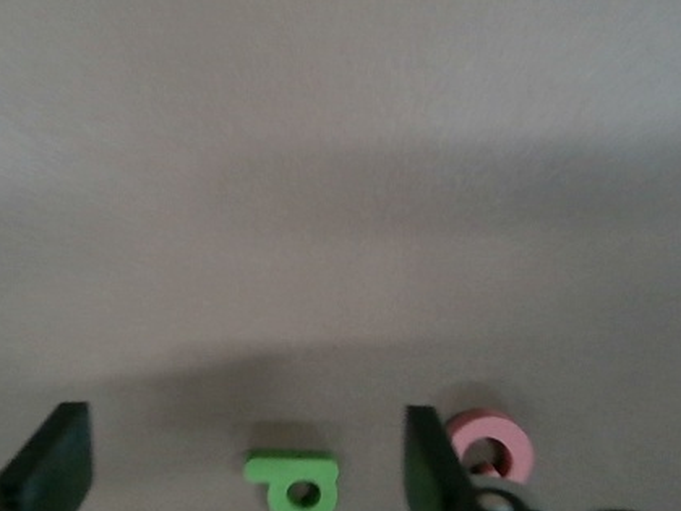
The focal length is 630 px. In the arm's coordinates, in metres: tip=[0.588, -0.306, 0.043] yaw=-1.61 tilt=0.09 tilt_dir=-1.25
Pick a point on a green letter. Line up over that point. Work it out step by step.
Green letter: pixel (297, 487)
Going straight down, the gripper lands at: (243, 385)
Error right in the image: about 0.017 m
Error up in the image: about -0.037 m
Image right, in the arm's axes = (cos(yaw), sin(yaw)) = (cos(-1.61), sin(-1.61)) = (-0.039, -0.999)
Image up, in the arm's axes = (-sin(yaw), cos(yaw)) = (0.999, -0.039)
Move = error right * image right + error up * image up = 0.017 * (-0.039, -0.999) + (-0.037) * (0.999, -0.039) = (-0.038, -0.016) m
Target = tip + move = (0.588, -0.306) + (-0.038, -0.016) = (0.550, -0.322) m
Distance to move = sqrt((-0.038)^2 + (-0.016)^2) = 0.041 m
Lined up before the move (within 0.02 m)? 0.041 >= 0.02, so no
